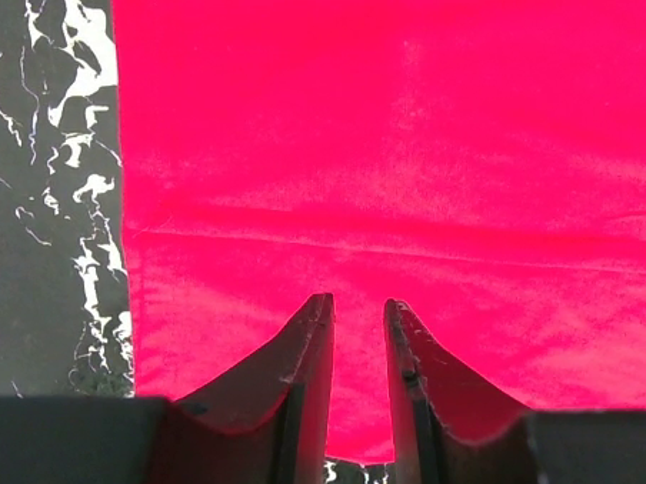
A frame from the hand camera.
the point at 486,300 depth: 26.7 centimeters
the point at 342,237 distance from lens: 25.8 centimeters
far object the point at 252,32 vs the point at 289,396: the point at 252,32
